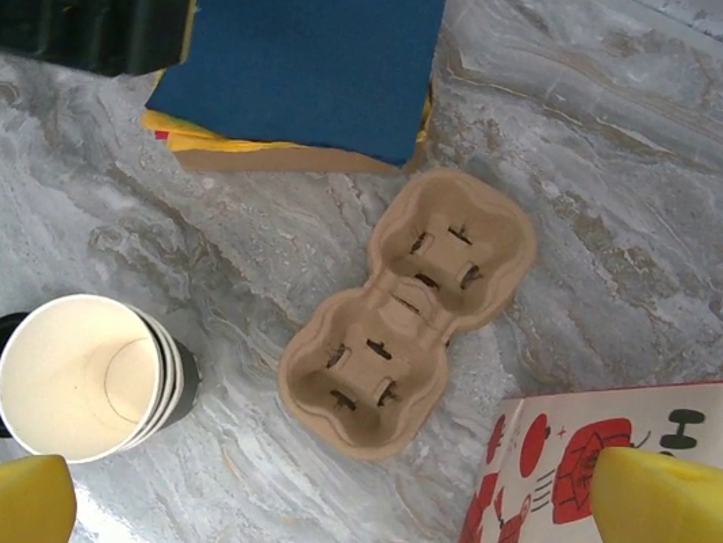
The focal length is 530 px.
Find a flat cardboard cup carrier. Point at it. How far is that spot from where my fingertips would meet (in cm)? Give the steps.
Where the fingertips would meet: at (334, 478), depth ≈ 9.3 cm
Flat cardboard cup carrier: at (408, 312), depth ≈ 36.3 cm
Ahead = object depth − fingertip depth = 36.3 − 9.3 = 27.0 cm
Right of the fingertips ≈ 5.4 cm
Down from the fingertips ≈ -1.2 cm
Total distance = √(ahead² + right² + down²) = √(27.0² + 5.4² + (-1.2)²) = 27.6 cm
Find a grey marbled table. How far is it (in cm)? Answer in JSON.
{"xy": [41, 171], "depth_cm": 46.4}
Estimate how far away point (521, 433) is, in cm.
32.6
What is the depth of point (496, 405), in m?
0.41
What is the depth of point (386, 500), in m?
0.40
